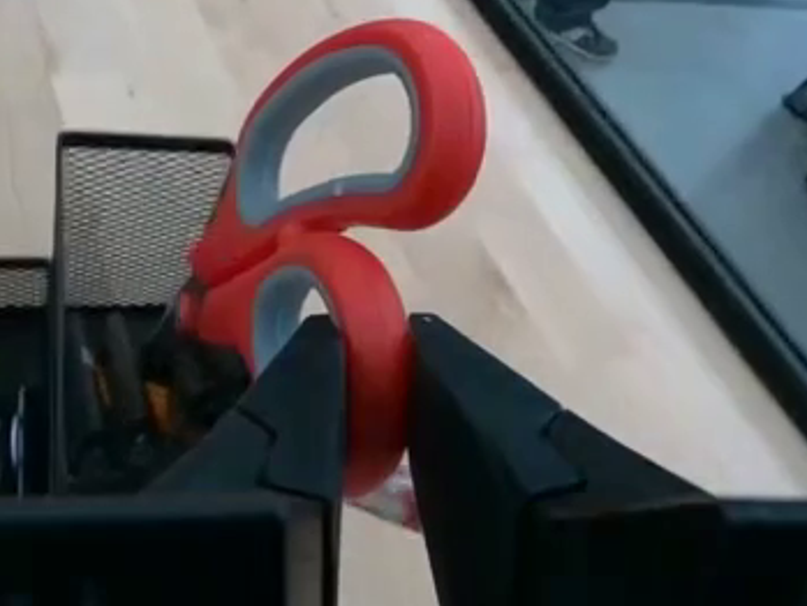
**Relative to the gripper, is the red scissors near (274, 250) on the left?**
yes

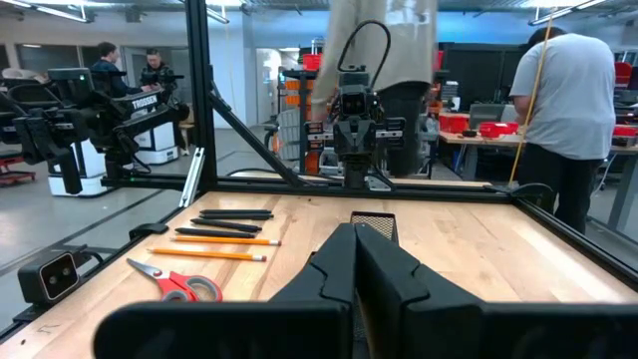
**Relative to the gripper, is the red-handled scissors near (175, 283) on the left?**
yes

